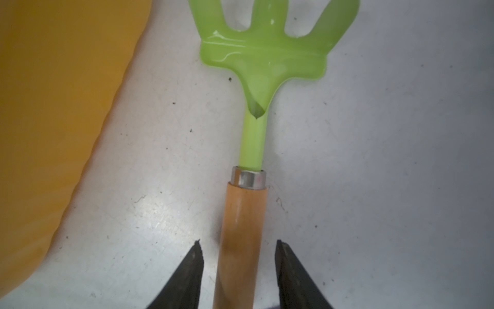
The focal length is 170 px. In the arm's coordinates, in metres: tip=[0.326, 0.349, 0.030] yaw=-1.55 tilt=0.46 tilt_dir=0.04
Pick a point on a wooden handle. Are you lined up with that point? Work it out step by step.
Wooden handle: pixel (246, 202)
Going straight down, the gripper lands at: (241, 253)
Gap right in the image ≈ 0.003 m
Gap up in the image ≈ 0.028 m
Image right, in the arm's axes = (cos(yaw), sin(yaw)) = (cos(-1.55), sin(-1.55)) = (0.021, -1.000)
Image up, in the arm's axes = (-sin(yaw), cos(yaw)) = (1.000, 0.021)
Move = gap right × image right + gap up × image up = 0.003 × (0.021, -1.000) + 0.028 × (1.000, 0.021) = (0.028, -0.002) m
Target = tip + move = (0.326, 0.349) + (0.028, -0.002) = (0.354, 0.347) m
Distance to move = √(0.028² + (-0.002)²) = 0.028 m
Lined up (within 0.02 m)? 0.028 ≥ 0.02, so no
